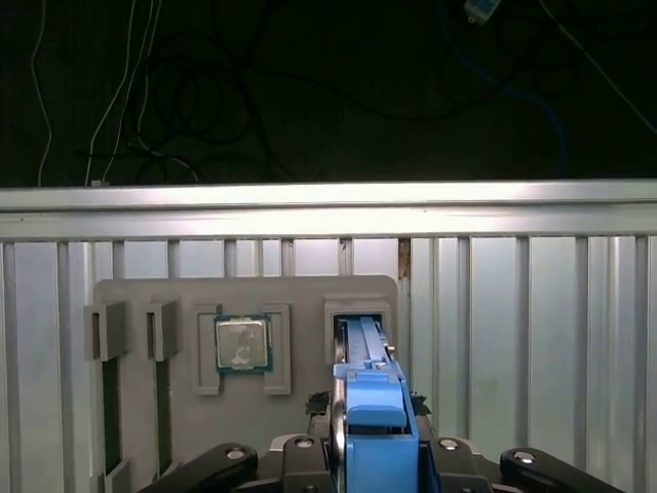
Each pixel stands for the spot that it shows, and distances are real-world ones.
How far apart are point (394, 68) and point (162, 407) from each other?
104.9 cm

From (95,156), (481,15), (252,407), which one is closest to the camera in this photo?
(252,407)

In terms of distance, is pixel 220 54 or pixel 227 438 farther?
pixel 220 54

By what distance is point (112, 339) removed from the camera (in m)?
0.26

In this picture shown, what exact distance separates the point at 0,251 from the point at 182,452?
19.0 cm

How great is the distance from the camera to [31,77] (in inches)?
45.93

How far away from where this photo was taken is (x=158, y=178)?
3.753 feet

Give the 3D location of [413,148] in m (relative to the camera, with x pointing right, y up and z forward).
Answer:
(0.229, 0.278, 1.093)

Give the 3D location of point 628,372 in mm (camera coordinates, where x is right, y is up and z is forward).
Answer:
(203, -82, 272)

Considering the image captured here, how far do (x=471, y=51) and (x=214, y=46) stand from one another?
0.70 m

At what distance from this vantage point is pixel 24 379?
28.5 centimetres

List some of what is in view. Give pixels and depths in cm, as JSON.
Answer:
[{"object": "ribbed aluminium table", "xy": [513, 309], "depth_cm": 27.4}, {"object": "grey fixture plate", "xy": [299, 298], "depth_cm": 26.9}, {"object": "square processor chip", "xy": [243, 343], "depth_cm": 25.9}, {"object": "disk", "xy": [373, 409], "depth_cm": 12.1}]

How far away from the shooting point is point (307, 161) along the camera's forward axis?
1.11 metres

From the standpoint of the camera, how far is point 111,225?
28.1 centimetres

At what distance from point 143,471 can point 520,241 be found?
0.30m

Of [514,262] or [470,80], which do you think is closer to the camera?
[514,262]

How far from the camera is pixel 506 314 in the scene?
0.899 ft

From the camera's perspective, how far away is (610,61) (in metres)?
1.06
